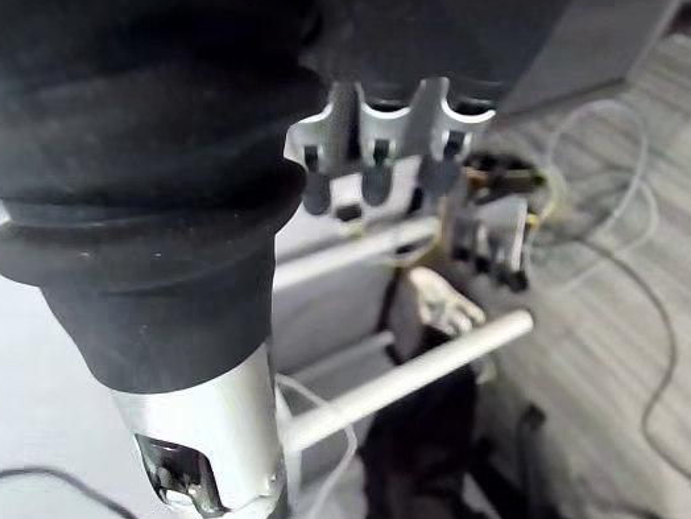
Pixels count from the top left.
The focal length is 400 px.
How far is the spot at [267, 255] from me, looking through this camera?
0.068 m

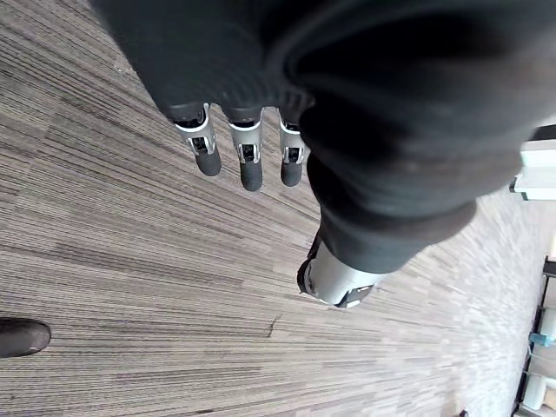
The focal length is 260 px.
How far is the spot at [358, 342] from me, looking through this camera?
1.081 m

